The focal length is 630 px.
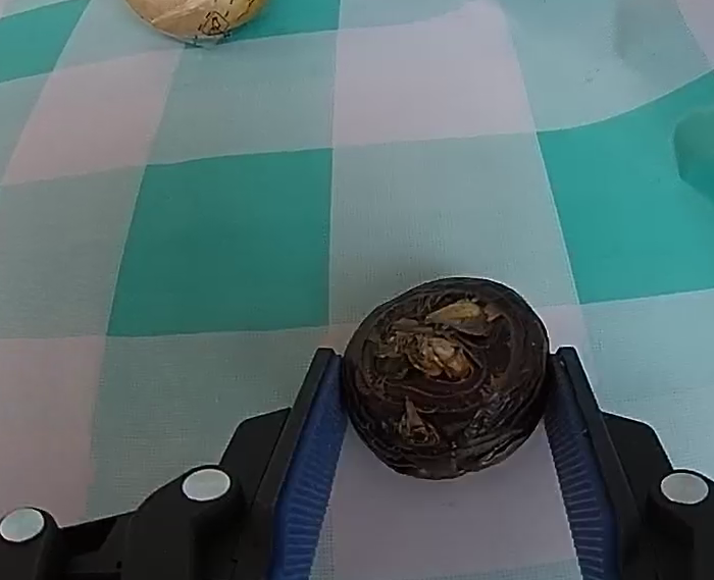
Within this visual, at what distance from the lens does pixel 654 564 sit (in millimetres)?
68

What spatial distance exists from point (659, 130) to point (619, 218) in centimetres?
3.0

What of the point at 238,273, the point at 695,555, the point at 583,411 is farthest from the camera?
the point at 238,273

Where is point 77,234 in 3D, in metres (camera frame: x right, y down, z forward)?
(-0.081, -0.014, 0.168)

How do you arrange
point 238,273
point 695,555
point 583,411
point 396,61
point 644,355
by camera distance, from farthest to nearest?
point 396,61 > point 238,273 > point 644,355 > point 583,411 > point 695,555

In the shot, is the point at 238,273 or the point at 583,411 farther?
the point at 238,273

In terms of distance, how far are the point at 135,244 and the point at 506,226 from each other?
9.8 centimetres

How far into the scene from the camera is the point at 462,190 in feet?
0.524

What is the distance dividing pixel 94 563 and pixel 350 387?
57mm

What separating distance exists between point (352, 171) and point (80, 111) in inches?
4.12

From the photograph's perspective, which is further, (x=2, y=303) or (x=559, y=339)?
(x=2, y=303)

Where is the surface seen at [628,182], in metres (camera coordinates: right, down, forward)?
(0.071, -0.027, 0.152)

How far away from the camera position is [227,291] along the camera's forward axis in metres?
0.152

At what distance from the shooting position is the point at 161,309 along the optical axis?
0.496 feet

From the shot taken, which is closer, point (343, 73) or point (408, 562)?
point (408, 562)

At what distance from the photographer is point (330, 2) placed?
212mm

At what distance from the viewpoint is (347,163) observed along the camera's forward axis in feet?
0.555

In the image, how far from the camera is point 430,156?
6.58 inches

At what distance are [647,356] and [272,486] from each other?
0.289 ft

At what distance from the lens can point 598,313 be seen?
0.136m

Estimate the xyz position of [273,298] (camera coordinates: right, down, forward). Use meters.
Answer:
(-0.020, 0.002, 0.149)

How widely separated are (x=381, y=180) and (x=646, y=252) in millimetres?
71

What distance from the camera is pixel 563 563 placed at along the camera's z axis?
10.9cm
